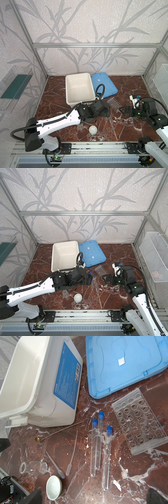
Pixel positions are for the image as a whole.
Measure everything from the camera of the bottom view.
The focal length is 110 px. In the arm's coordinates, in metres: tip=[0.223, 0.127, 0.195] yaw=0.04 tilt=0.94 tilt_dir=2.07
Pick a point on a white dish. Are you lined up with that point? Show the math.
White dish: pixel (53, 487)
Going straight down, the gripper lands at: (134, 479)
Error right in the image ≈ -0.255 m
Error up in the image ≈ -0.026 m
Image right, in the arm's axes = (cos(yaw), sin(yaw)) = (cos(0.04), sin(0.04)) = (0.999, 0.040)
Image up, in the arm's axes = (-sin(yaw), cos(yaw)) = (-0.040, 0.999)
Move = error right × image right + error up × image up = -0.255 × (0.999, 0.040) + (-0.026) × (-0.040, 0.999) = (-0.254, -0.036) m
Target = tip + move = (0.223, 0.127) + (-0.254, -0.036) = (-0.031, 0.091) m
Distance to move = √((-0.254)² + (-0.036)²) = 0.257 m
Lined up (within 0.02 m)? 0.257 ≥ 0.02, so no
